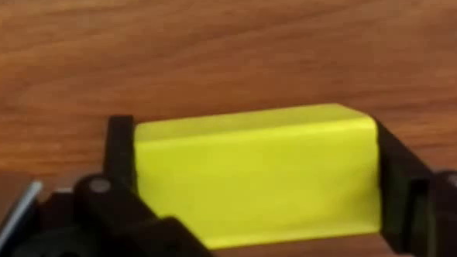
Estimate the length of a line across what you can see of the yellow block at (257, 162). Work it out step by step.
Real size ≈ 3.6 cm
Endpoints: (252, 111), (266, 244)
Size in the image = √((266 - 252)² + (244 - 111)²) = 134 px
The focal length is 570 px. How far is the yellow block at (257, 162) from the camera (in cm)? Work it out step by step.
Depth = focal length · real size / size in the image = 570 · 3.6 / 134 = 15.3 cm
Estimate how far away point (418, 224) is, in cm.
12.7
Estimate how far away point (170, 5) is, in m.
0.182
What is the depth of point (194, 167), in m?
0.147
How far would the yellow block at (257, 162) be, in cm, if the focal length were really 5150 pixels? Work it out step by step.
Depth = focal length · real size / size in the image = 5150 · 3.6 / 134 = 138.4 cm
